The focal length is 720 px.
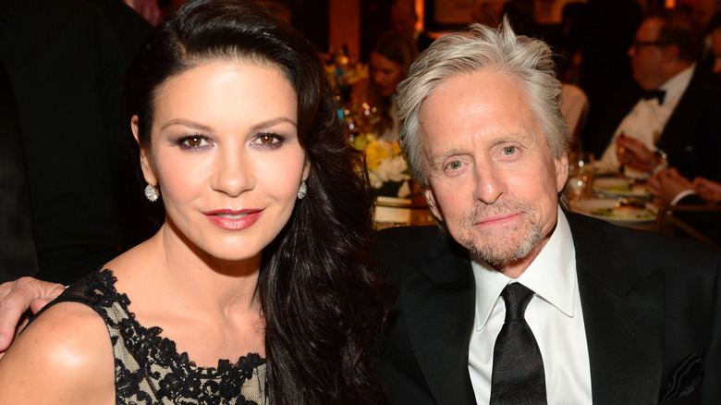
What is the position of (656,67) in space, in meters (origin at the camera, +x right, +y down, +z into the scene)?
(2.11, -0.96, 5.12)

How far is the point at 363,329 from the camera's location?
2.10 meters

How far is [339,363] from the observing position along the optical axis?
2084 mm

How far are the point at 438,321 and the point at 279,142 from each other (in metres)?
0.74

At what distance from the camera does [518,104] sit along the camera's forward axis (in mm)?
2027

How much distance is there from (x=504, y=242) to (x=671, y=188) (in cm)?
222

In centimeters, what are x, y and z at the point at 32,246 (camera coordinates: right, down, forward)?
(-99, 13, 217)

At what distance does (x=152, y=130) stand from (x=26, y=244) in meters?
0.74

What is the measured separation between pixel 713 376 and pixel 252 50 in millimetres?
1473

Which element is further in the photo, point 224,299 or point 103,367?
point 224,299

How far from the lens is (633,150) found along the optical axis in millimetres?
4285

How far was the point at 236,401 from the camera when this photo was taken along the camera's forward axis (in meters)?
1.86

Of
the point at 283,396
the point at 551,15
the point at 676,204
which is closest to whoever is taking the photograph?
the point at 283,396

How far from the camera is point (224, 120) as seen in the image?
1.61 m

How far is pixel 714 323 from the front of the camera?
1.92m

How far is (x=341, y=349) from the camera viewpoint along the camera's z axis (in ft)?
6.89

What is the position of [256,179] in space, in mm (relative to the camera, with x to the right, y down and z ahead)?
(-241, -52, 1662)

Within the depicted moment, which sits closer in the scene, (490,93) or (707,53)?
(490,93)

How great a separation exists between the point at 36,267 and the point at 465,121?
1.36 metres

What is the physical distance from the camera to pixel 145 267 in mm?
1822

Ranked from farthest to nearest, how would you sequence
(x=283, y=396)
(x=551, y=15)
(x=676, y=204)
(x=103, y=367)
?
(x=551, y=15) > (x=676, y=204) > (x=283, y=396) > (x=103, y=367)

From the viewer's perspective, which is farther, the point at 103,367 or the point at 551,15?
the point at 551,15

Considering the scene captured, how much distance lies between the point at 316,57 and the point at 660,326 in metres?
1.15
